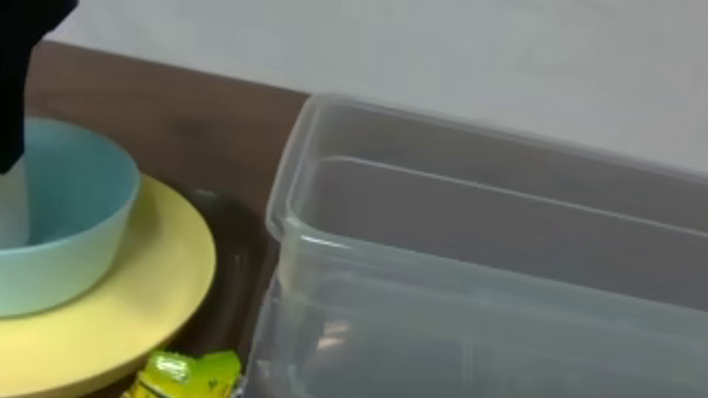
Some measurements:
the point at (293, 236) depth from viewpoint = 25.2 cm
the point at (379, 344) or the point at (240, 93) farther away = the point at (240, 93)
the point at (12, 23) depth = 24.6 cm
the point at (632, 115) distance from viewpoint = 59.7 cm
